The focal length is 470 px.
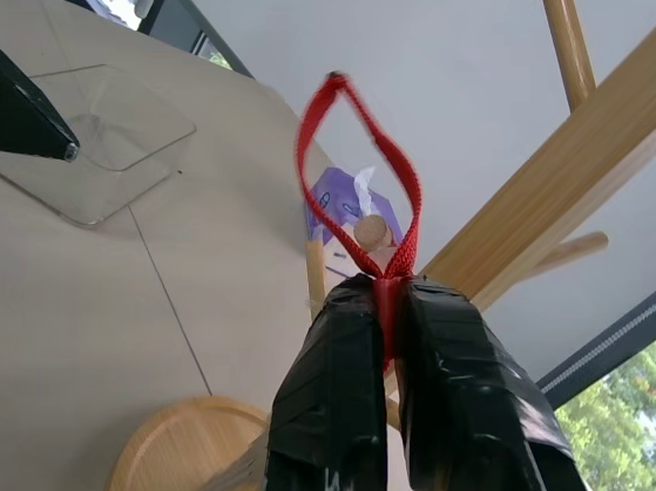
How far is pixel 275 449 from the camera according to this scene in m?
0.059

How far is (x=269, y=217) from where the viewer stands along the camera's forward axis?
19.95 inches

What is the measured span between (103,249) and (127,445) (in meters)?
0.149

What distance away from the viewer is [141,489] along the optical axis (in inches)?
8.55

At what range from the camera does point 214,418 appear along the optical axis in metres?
0.270

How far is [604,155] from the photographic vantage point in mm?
114

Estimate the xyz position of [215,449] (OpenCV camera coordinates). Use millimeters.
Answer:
(-63, 114, 254)

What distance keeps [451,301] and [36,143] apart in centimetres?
13.7

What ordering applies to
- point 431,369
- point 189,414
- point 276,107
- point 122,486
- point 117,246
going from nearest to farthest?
point 431,369
point 122,486
point 189,414
point 117,246
point 276,107

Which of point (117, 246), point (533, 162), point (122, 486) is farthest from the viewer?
point (117, 246)

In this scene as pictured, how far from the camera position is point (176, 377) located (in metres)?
0.286

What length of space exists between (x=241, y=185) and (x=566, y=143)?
1.414 feet

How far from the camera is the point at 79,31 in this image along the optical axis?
54.4cm

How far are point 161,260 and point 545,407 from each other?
33.1 centimetres

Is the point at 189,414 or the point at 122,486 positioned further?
the point at 189,414

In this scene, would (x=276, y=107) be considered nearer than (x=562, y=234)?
No

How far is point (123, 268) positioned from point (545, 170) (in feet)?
0.944

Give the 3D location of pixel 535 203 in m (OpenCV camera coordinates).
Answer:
(0.055, -0.011, 0.120)

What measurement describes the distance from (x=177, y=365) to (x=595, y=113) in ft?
0.871

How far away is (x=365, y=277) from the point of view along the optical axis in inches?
3.93

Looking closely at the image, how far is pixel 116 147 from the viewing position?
0.423 meters

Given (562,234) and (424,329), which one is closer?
(424,329)

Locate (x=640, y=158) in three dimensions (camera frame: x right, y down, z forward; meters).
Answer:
(0.080, -0.022, 0.116)
